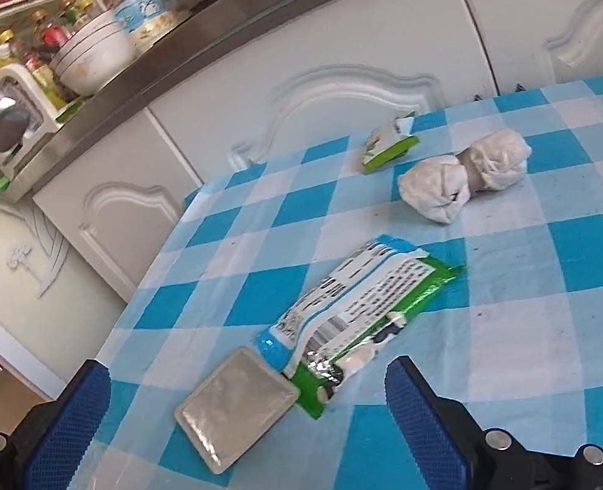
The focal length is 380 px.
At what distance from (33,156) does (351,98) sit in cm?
57.9

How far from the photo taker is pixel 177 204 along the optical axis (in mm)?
569

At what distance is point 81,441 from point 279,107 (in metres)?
0.41

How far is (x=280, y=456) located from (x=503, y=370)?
11.7cm

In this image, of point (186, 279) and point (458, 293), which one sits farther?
point (186, 279)

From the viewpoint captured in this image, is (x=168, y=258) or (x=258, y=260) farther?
(x=168, y=258)

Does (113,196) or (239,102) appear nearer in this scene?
(239,102)

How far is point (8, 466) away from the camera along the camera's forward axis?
0.05 metres

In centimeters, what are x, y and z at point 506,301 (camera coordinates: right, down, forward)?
(11.1, 2.8, 18.1)

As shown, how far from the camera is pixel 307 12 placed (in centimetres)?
34.7

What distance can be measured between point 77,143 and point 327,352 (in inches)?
20.33

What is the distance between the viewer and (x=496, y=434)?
7.3 centimetres

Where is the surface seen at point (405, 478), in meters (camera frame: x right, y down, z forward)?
(0.048, 0.099, 0.137)

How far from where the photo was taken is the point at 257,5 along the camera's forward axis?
0.33 meters

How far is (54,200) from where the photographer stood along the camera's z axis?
0.63 metres

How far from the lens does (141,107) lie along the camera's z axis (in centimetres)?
46.0

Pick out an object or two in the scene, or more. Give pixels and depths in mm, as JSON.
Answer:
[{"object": "crumpled tissue wad", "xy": [464, 173], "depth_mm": 231}, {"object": "green-and-white wrapper", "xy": [365, 309], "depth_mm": 207}, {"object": "silvery tray", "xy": [235, 410], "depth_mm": 192}, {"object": "small green packet", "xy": [389, 143], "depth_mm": 322}]

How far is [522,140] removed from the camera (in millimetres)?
218
